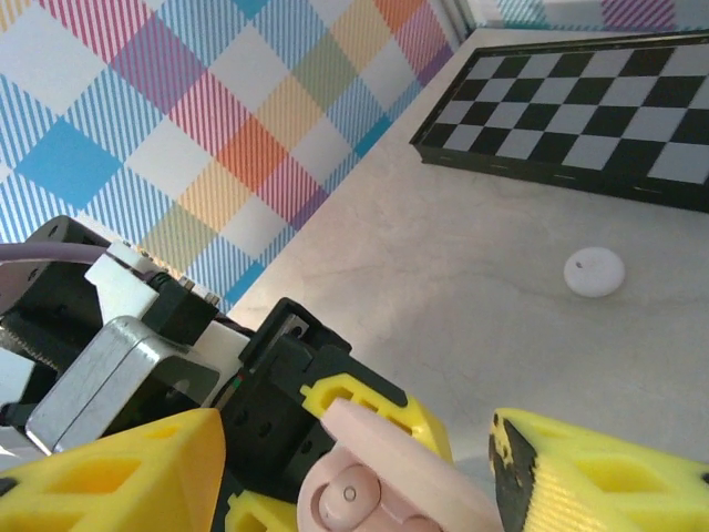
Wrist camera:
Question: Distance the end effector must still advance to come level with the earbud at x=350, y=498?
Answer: Something like 23 mm.

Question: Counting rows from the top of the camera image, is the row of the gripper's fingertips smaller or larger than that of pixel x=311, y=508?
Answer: The row number is smaller for the gripper's fingertips.

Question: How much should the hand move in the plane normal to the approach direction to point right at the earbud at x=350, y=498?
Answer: It's 1 mm left and 53 mm down in the gripper's frame.

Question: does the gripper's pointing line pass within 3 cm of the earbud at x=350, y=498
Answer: No

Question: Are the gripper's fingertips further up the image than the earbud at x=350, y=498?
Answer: Yes.

